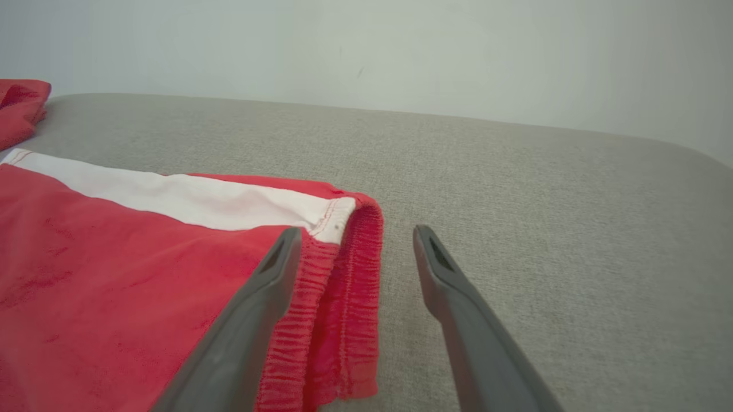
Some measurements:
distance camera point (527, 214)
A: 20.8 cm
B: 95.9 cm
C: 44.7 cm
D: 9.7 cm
A
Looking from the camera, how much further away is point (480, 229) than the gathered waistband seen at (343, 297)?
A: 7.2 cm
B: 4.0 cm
A
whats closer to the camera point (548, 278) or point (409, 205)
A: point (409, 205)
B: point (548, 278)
B
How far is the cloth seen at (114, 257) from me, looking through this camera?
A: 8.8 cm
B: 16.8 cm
B
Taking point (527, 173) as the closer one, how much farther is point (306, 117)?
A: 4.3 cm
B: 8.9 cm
B
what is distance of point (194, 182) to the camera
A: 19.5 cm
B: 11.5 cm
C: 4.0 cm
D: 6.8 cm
A
